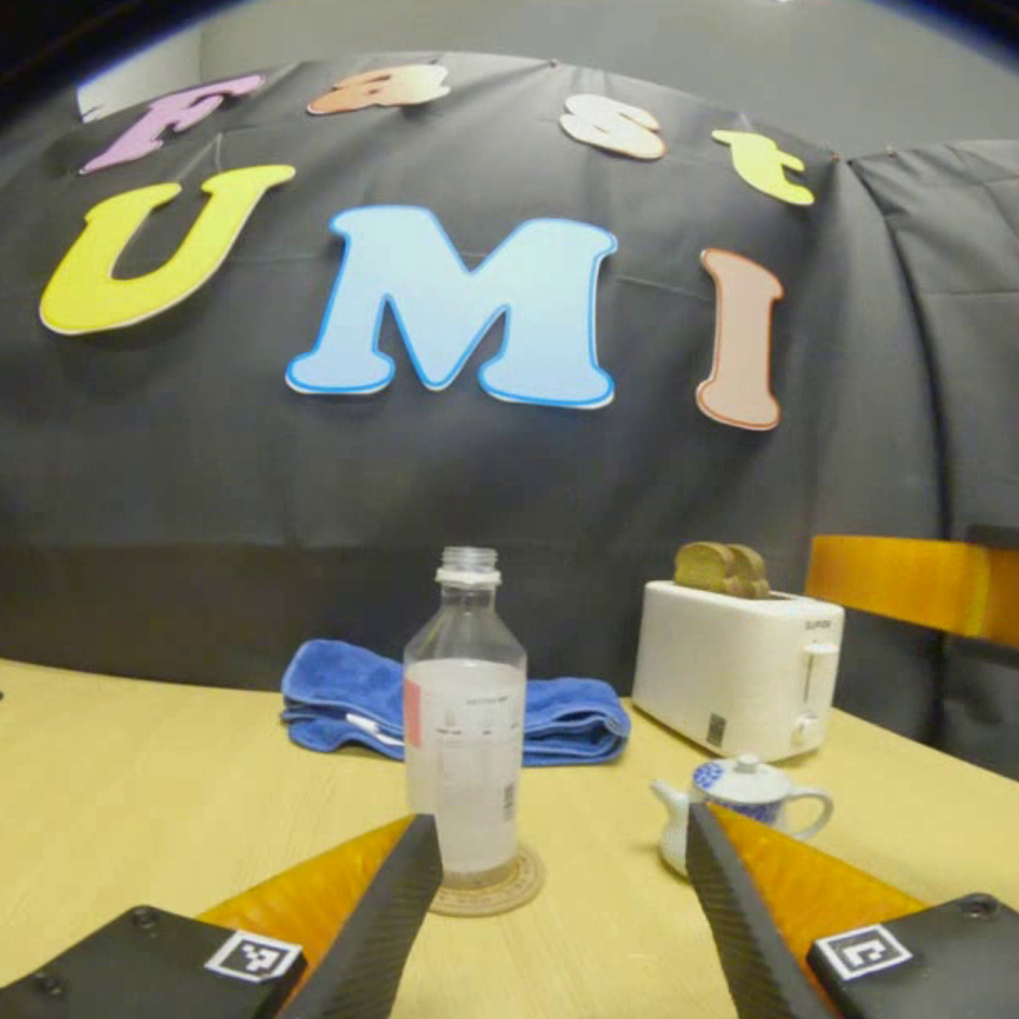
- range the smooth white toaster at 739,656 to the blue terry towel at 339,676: 0.399 m
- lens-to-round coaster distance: 0.255 m
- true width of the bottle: 0.058 m
